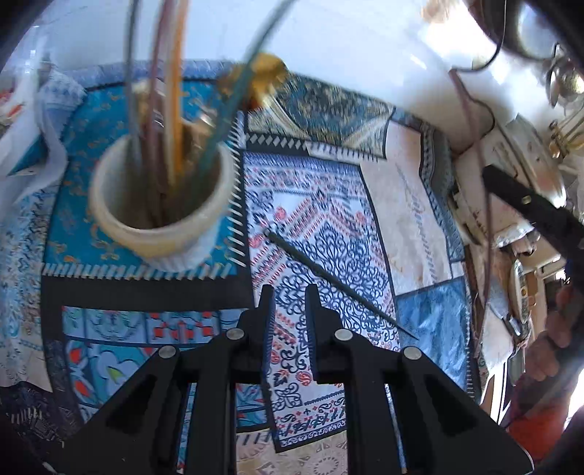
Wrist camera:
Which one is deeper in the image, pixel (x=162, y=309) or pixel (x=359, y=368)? Pixel (x=162, y=309).
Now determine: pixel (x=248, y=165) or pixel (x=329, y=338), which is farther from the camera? Pixel (x=248, y=165).
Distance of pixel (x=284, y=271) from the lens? About 0.215m.
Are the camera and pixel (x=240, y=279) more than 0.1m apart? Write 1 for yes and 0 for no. 1
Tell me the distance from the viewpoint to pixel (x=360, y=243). About 0.261m.
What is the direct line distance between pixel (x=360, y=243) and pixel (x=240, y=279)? About 0.147m.
